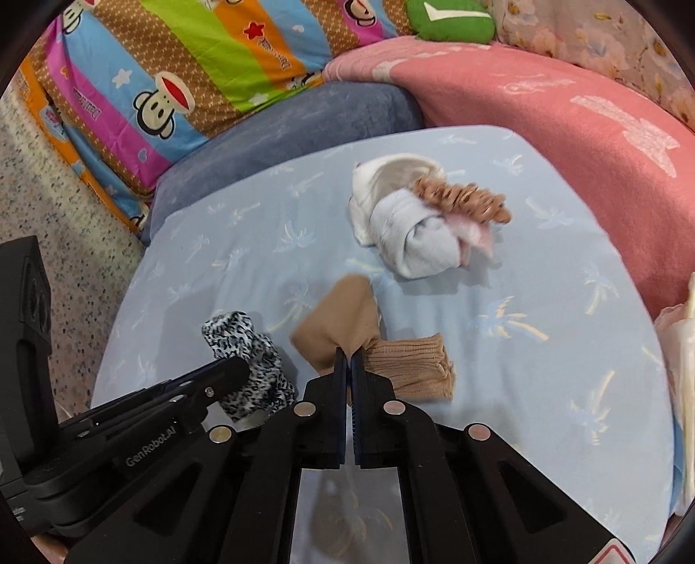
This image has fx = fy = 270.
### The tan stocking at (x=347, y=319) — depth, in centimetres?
~14.4 centimetres

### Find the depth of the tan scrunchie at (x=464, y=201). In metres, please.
~0.147 metres

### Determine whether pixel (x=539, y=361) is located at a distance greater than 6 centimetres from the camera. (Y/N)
Y

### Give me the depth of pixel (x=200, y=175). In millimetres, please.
~487 millimetres

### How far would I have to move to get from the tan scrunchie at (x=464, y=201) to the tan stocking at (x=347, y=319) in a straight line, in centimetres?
~10.0 centimetres

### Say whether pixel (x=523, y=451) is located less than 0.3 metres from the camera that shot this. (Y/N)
Y

